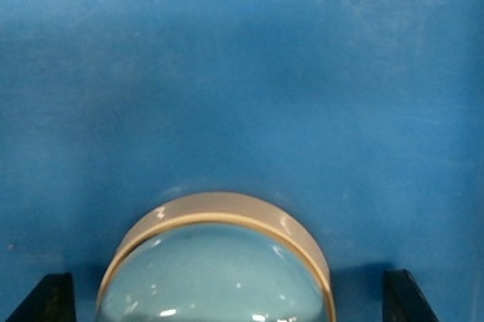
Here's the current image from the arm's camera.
| finger-to-pale blue domed bell located at (216,298) gap (cm) | 4.8 |
